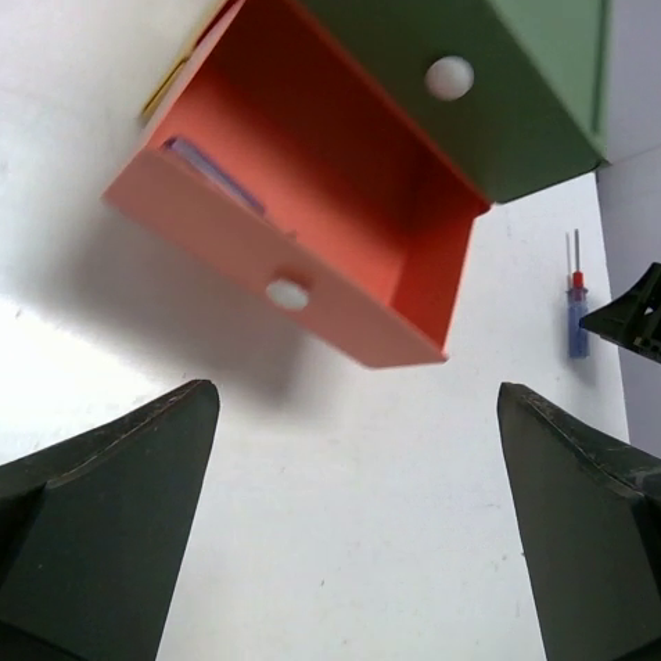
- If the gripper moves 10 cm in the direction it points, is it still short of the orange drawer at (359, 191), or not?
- Yes.
